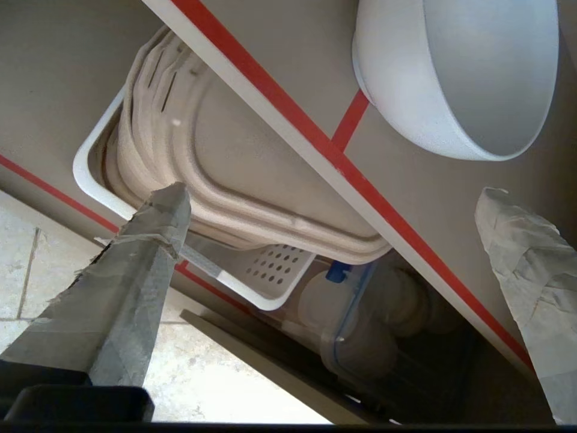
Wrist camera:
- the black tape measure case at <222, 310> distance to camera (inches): Can't see any black tape measure case.
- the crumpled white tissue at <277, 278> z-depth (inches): No crumpled white tissue visible.
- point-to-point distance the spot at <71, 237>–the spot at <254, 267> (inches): 8.5
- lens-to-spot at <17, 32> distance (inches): 17.5
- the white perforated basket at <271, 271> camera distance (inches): 18.8
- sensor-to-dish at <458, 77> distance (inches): 7.8
